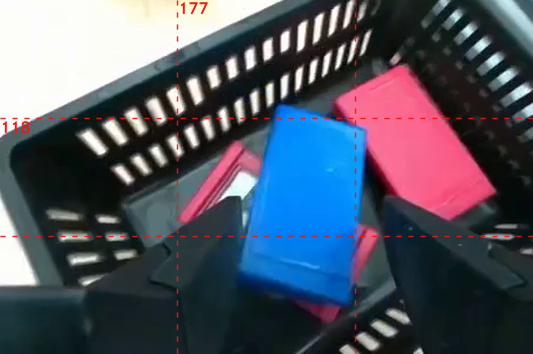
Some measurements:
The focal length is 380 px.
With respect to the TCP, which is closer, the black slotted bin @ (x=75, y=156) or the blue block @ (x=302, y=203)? blue block
